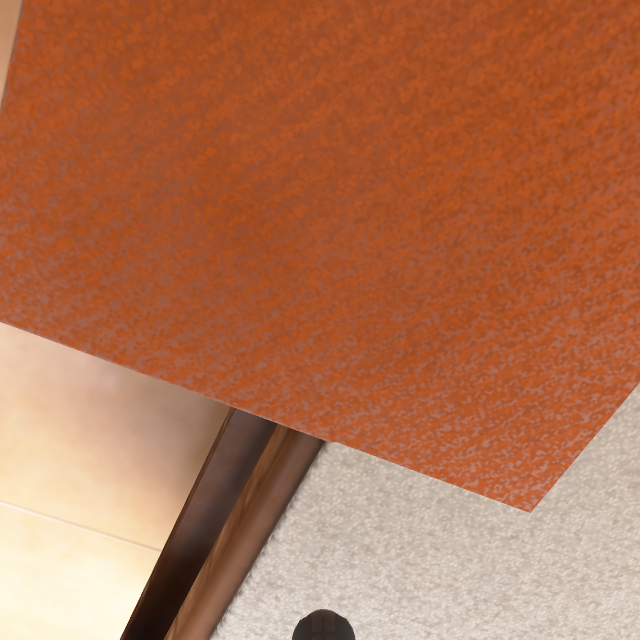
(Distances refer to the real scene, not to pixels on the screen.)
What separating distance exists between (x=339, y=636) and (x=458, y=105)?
6.11 inches

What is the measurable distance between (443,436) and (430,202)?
95 mm

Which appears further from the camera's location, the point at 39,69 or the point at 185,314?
the point at 185,314

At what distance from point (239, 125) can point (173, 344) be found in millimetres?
81

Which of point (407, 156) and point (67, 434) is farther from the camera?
point (67, 434)

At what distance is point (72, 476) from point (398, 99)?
75.8 centimetres

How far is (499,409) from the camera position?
231 mm

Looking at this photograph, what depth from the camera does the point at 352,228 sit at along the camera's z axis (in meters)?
0.20

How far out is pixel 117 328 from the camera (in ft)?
0.70

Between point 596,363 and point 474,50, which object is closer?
point 474,50

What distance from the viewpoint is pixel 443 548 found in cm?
26.5

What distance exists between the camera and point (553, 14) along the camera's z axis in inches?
6.64

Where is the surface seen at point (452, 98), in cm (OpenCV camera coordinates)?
(3.9, -6.6, 17.9)

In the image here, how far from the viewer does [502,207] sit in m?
0.19

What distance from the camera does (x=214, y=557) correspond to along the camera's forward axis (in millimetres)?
297

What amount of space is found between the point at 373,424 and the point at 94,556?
0.78 metres

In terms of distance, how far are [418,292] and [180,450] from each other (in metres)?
0.63

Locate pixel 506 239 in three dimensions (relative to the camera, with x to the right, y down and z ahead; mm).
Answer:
(62, -27, 199)

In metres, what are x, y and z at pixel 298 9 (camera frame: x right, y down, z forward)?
(-0.006, -0.087, 0.168)

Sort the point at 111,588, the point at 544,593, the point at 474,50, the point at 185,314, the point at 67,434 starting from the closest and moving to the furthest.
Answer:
the point at 474,50 → the point at 185,314 → the point at 544,593 → the point at 67,434 → the point at 111,588

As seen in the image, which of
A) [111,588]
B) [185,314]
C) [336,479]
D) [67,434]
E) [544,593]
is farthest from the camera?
[111,588]

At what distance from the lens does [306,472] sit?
0.25 meters

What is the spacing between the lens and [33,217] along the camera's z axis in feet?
0.64
